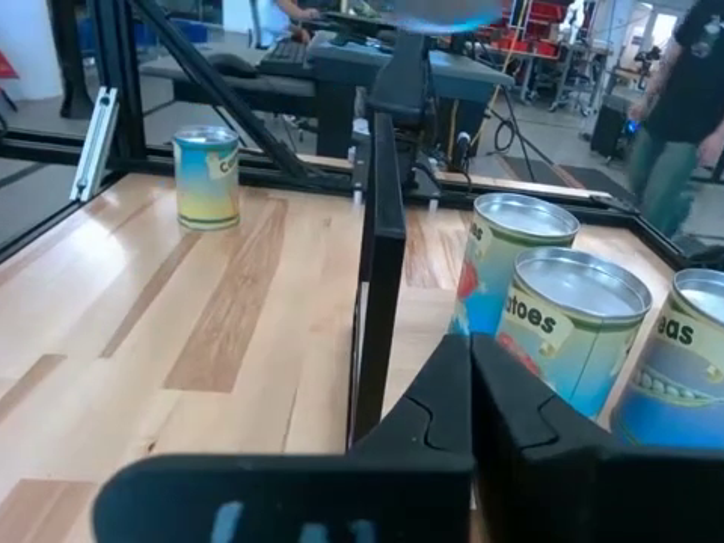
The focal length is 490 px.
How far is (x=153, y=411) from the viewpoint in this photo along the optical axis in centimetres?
33.2

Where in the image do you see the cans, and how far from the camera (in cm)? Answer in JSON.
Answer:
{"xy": [572, 325], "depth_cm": 21.3}

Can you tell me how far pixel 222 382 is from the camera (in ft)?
1.18

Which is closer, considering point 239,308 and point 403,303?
point 403,303

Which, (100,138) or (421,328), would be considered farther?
(100,138)

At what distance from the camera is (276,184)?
709mm

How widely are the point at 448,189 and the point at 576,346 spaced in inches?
21.94

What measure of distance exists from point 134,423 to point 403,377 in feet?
0.56

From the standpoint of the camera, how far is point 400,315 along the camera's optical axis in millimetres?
367

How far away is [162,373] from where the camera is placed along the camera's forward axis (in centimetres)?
36.3

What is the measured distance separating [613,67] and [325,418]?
15.407 feet

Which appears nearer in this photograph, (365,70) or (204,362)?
(204,362)

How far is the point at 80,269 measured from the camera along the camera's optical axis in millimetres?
474

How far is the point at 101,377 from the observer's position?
35.4 cm

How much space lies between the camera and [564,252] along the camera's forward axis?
0.26 m

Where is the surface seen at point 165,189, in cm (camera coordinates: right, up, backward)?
(-25.2, 10.7, -66.2)

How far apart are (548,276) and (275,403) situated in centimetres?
20.8

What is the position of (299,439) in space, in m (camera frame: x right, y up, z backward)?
(-0.039, -0.108, -0.319)
